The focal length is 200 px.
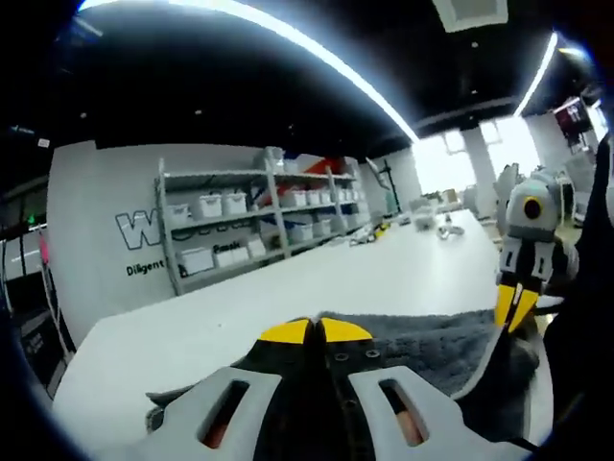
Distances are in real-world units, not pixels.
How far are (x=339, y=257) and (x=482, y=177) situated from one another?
556.2 centimetres

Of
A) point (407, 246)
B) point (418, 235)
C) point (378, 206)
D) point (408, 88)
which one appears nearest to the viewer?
point (407, 246)

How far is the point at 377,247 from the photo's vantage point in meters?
0.988

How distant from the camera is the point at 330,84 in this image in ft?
8.325

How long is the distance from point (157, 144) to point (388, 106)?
12.090ft

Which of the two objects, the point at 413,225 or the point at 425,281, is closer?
the point at 425,281

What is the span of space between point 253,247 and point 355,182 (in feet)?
10.783

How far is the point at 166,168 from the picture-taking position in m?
2.206

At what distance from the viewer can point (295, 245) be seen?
3035 millimetres

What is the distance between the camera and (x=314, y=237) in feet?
11.578

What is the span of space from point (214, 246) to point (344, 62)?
113.22 inches

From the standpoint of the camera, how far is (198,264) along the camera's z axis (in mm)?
2070

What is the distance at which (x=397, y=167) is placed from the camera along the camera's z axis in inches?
214.19

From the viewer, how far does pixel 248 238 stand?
2798 mm

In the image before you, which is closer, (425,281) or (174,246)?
(425,281)

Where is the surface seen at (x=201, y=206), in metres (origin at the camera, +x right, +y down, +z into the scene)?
(-1.169, -0.257, 1.963)

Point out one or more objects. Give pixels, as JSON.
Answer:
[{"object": "white table", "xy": [317, 278]}, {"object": "dark grey towel", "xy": [421, 347]}]

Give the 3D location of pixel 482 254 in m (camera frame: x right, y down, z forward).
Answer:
(0.468, 0.066, 0.405)
